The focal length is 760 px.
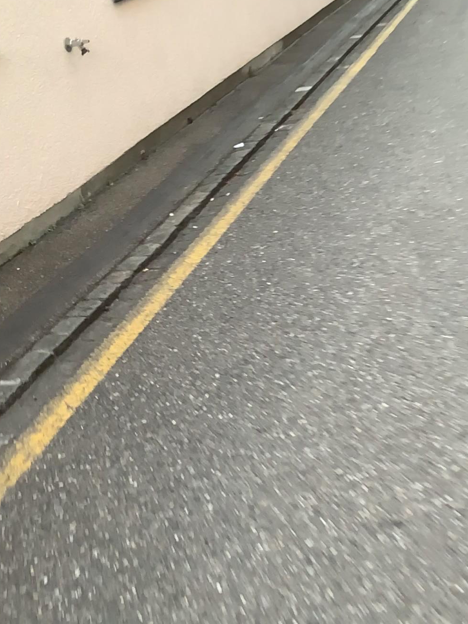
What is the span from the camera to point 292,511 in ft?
6.37

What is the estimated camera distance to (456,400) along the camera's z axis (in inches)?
87.6

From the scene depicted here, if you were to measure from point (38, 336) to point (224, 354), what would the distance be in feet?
2.77

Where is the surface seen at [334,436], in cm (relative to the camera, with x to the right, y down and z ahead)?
(29, 36, 219)

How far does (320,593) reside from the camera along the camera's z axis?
1.69m

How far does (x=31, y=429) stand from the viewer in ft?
8.25

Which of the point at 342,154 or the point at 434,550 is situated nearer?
the point at 434,550

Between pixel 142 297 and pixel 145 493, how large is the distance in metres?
1.33

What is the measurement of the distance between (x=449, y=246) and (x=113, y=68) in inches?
106

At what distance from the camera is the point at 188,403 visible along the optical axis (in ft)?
8.17

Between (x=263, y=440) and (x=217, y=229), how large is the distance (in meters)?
1.83

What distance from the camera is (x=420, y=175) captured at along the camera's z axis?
4.00m

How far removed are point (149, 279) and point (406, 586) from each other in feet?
6.87

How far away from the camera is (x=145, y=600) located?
1.76 m

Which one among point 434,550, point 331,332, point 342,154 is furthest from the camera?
point 342,154

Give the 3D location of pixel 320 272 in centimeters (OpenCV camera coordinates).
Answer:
(36, -17, 320)

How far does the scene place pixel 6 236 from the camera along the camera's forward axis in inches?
154

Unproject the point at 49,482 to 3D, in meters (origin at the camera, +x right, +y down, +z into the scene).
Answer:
(-0.55, 0.51, 2.24)

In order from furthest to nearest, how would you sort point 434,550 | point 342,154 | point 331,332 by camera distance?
point 342,154, point 331,332, point 434,550

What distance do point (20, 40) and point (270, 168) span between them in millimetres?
1588

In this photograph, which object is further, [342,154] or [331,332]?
[342,154]

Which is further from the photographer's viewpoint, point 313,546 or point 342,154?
point 342,154

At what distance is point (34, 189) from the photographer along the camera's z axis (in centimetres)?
411
